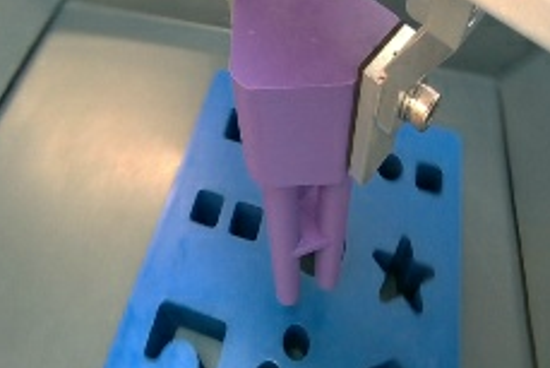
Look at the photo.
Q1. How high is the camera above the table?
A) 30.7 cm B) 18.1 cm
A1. A) 30.7 cm

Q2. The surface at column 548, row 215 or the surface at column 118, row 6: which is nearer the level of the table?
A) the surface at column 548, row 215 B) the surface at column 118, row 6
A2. B) the surface at column 118, row 6

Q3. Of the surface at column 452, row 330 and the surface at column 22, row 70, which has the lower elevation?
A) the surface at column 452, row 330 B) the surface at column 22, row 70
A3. B) the surface at column 22, row 70

